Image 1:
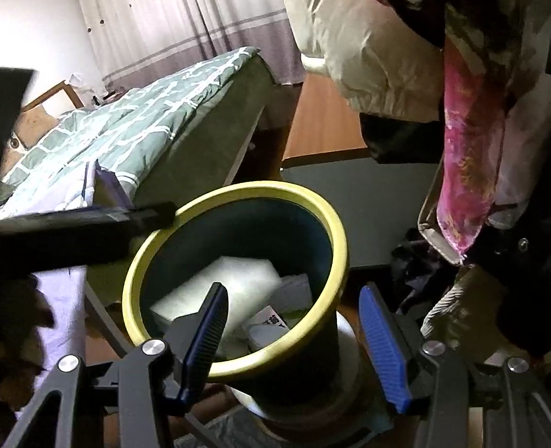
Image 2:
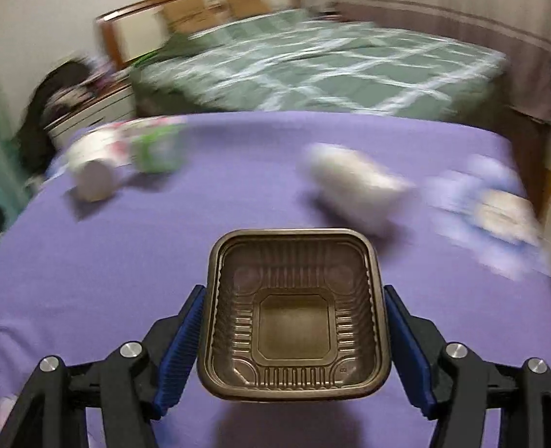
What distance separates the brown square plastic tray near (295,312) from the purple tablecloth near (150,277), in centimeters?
15.0
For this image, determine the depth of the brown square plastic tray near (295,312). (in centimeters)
12.2
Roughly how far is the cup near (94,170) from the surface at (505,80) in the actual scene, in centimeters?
203.7
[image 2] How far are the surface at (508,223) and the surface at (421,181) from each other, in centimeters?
9.4
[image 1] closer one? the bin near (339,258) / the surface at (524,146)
surface at (524,146)
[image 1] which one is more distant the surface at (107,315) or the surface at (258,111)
surface at (258,111)
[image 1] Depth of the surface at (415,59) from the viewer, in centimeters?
17.7
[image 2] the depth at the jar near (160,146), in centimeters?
29.4
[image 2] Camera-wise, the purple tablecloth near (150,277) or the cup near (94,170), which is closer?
purple tablecloth
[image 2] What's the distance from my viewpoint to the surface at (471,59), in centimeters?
114.7
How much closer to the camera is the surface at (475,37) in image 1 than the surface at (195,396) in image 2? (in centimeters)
4.9
